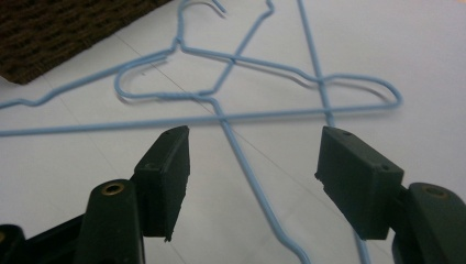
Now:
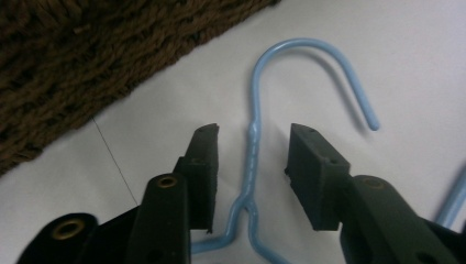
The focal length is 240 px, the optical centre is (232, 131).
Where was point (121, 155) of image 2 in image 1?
[127, 40]
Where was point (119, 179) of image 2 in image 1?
[127, 46]
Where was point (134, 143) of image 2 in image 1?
[133, 36]
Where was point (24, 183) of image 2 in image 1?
[85, 55]
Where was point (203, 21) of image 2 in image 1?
out of view
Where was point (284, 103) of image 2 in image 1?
[193, 16]
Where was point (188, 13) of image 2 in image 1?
out of view
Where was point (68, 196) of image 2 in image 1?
[105, 55]
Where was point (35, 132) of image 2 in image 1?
[94, 28]
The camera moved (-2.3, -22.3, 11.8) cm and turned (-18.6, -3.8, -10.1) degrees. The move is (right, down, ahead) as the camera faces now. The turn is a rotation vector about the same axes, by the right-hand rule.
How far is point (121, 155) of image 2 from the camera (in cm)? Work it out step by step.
Same point in image 1: (127, 40)
Lens distortion: small
Corrected for the turn = (127, 40) rotated by (18.6, 3.8, 10.1) degrees = (153, -82)
Shift in y = -82 - 155 = -237 px
Pixels from centre = -82 - 131 = -213 px
Depth = (focal length * move down - pixels from centre * move ahead) / shift = (240 * (-22.3) - (-213) * 11.8) / (-237) = (-5352 - (-2513.4)) / (-237) = -2838.6 / (-237) = 12.0 cm
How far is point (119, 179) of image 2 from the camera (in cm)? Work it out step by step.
Same point in image 1: (127, 46)
Lens distortion: small
Corrected for the turn = (127, 46) rotated by (18.6, 3.8, 10.1) degrees = (153, -73)
Shift in y = -73 - 179 = -252 px
Pixels from centre = -73 - 131 = -204 px
Depth = (focal length * move down - pixels from centre * move ahead) / shift = (240 * (-22.3) - (-204) * 11.8) / (-252) = (-5352 - (-2407.2)) / (-252) = -2944.8 / (-252) = 11.7 cm
